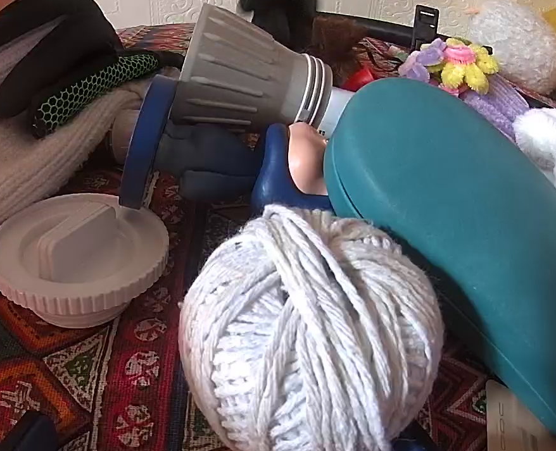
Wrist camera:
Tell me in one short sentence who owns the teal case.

I can't tell who owns the teal case from the photo.

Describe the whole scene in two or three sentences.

A cluttered group of objects sits on a patterned cloth with a lot of red in it. A ball of white yarn is at the front, with a long teal case to its right and a round white lid-like object with a raised grip to its left. Behind them are a ribbed grey plastic piece, dark and cream fabric items, and some fluffy or knitted things, including a yellow and pink flower shape.

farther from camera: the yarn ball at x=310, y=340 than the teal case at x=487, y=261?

no

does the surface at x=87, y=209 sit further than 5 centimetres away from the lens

yes

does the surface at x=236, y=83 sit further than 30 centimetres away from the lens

no

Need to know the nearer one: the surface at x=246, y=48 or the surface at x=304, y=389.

surface at x=304, y=389

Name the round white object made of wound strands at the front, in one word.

Yarn

